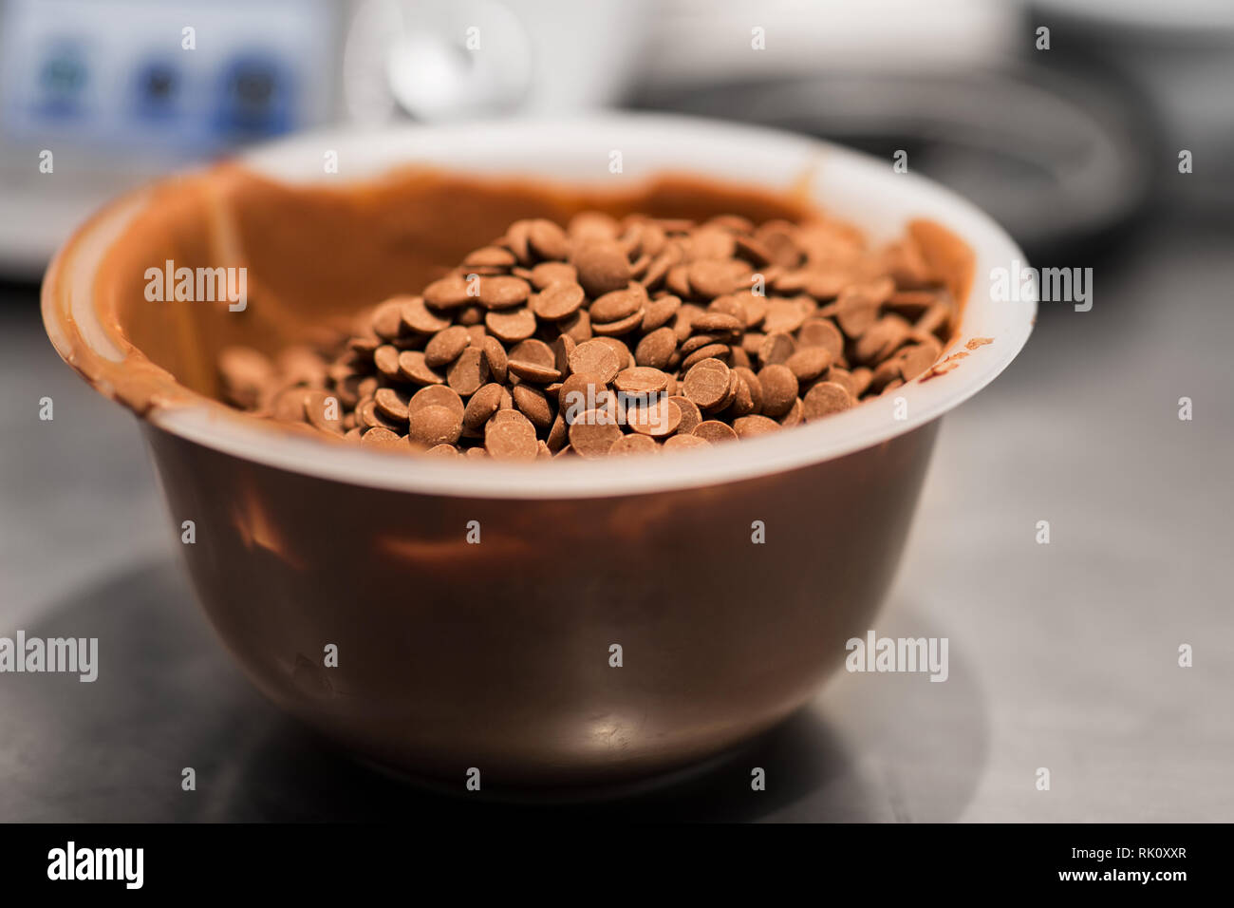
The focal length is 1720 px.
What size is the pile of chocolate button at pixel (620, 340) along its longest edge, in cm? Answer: 17.0
